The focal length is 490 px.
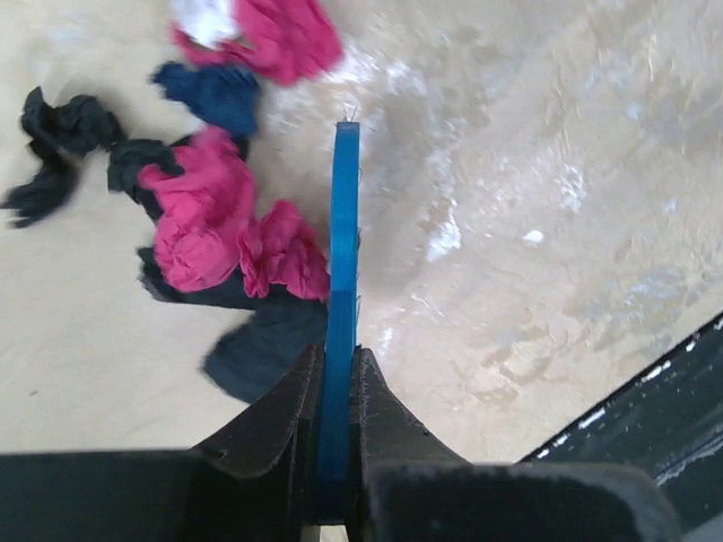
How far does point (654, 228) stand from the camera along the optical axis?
10.01 inches

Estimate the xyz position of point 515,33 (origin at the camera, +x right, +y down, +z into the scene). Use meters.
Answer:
(0.073, -0.112, 0.227)

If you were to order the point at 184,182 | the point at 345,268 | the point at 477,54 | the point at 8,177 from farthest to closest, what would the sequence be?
the point at 8,177
the point at 477,54
the point at 184,182
the point at 345,268

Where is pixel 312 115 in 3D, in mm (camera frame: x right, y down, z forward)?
(-25, -77, 243)

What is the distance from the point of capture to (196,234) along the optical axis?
20.0 cm

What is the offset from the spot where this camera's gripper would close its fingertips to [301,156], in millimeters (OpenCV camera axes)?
(-24, -84, 101)

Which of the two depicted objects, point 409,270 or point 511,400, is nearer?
point 409,270

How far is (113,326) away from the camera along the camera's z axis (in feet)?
0.929

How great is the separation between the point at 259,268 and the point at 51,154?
0.129 m

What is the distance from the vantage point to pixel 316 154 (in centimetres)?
24.9

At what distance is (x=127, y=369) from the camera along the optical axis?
0.292 meters

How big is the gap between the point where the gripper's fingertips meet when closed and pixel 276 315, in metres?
0.130

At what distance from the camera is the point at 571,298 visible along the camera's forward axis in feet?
0.879

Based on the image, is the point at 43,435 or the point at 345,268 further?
the point at 43,435

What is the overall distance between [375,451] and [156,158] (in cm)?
19.9

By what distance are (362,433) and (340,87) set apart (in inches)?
7.69

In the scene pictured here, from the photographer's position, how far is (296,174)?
0.826 ft

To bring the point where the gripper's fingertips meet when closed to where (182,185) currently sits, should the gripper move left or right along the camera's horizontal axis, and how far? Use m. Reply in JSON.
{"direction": "left", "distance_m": 0.070}

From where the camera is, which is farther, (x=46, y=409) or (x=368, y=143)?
(x=46, y=409)

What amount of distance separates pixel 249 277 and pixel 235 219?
0.027 m

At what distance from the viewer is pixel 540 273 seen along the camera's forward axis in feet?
0.867

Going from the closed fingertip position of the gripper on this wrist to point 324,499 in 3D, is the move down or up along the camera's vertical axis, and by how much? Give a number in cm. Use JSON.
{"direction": "down", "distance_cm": 2.1}

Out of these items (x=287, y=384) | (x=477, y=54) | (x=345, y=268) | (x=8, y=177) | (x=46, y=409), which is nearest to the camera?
(x=287, y=384)

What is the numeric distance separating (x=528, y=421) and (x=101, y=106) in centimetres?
29.3

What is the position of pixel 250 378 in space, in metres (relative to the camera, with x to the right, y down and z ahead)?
(-0.065, 0.063, 0.283)

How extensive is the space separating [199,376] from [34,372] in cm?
10.2

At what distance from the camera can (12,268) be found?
0.898 feet
